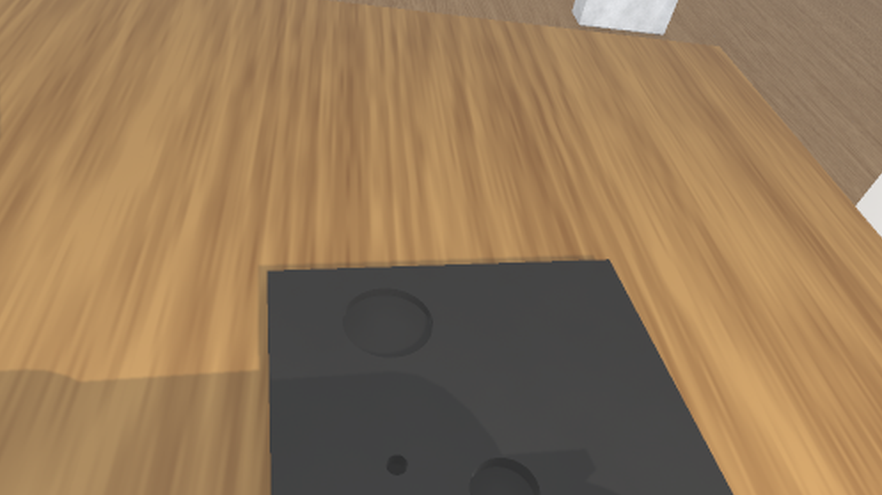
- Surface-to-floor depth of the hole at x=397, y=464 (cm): 0.6
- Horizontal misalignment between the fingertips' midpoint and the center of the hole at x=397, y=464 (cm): 4.6
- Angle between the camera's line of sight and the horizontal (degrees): 42
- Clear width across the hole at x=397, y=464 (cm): 0.7
